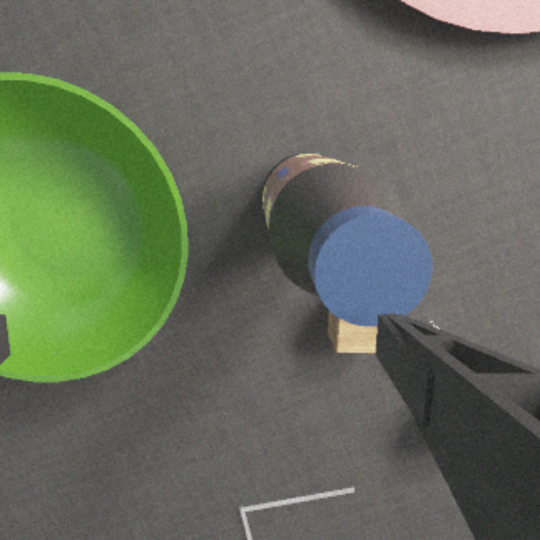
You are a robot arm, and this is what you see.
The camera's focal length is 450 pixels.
L/R offset from the jaws to the hex key (centimetres): right 4.1
fingertip approach distance the bowl at (30, 223) (centimetres): 15.2
EE-frame delta to the bottle (centimetres): right 3.9, up 2.0, forward 0.7
sideways offset of the bowl at (30, 223) from fingertips (centimetres): left 10.6
the spot at pixel (234, 224) fingertip range (centimetres): 15.4
